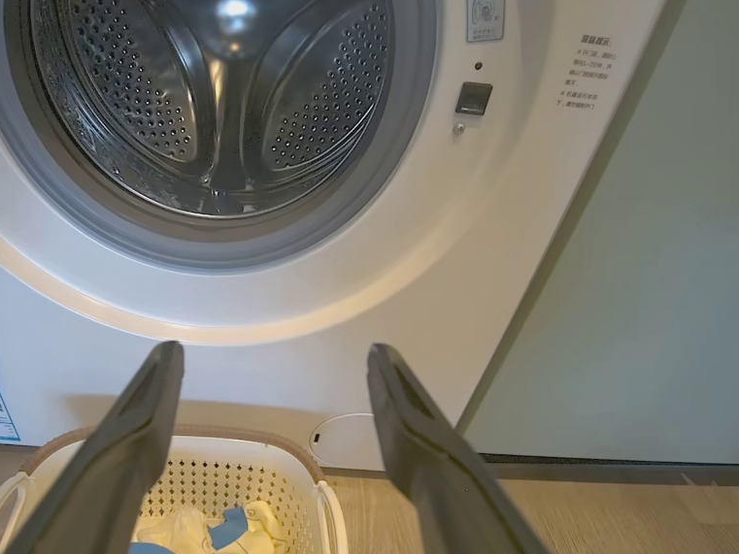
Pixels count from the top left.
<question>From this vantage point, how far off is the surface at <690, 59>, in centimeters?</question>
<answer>36.9 cm from the camera.</answer>
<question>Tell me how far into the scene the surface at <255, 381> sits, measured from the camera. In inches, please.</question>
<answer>About 19.6 in from the camera.</answer>
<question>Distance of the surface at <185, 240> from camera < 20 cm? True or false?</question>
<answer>False.</answer>
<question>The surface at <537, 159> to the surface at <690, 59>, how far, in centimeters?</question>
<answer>11.6 cm</answer>
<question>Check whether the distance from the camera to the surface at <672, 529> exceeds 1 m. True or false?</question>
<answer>False.</answer>
